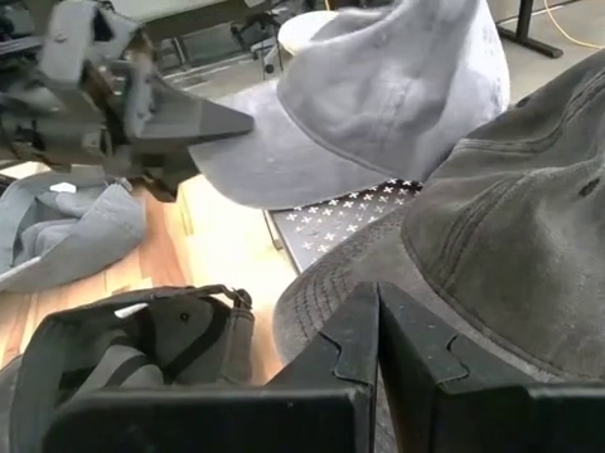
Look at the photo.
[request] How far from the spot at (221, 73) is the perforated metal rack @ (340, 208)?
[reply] approx. 329.6 cm
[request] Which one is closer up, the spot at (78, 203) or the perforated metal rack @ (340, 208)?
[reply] the perforated metal rack @ (340, 208)
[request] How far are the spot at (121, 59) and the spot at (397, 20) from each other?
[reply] approx. 16.9 cm
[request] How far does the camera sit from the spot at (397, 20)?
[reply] approx. 25.4 cm
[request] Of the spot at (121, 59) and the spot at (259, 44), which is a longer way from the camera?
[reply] the spot at (259, 44)
